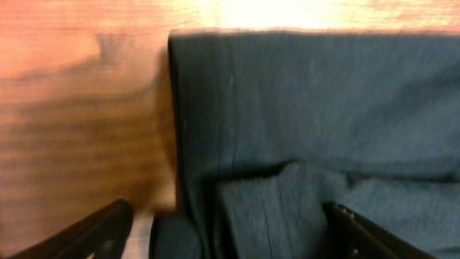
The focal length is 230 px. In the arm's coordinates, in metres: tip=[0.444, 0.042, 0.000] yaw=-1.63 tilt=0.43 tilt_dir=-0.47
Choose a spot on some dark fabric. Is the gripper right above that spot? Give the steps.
Dark fabric: pixel (338, 101)
Spot straight below the gripper: (228, 212)
Offset right in the image ≈ 0.052 m
Offset up in the image ≈ 0.046 m
Image right, in the arm's axes = (cos(yaw), sin(yaw)) = (cos(-1.63), sin(-1.63)) = (-0.059, -0.998)
Image up, in the arm's axes = (-sin(yaw), cos(yaw)) = (0.998, -0.059)
Move = offset right * image right + offset up * image up = 0.052 * (-0.059, -0.998) + 0.046 * (0.998, -0.059) = (0.043, -0.055) m
Goal = tip + move = (0.444, 0.042) + (0.043, -0.055) = (0.487, -0.013) m
Distance to move = sqrt(0.043^2 + (-0.055)^2) = 0.070 m
Lined up (within 0.02 m)? 0.070 >= 0.02, so no
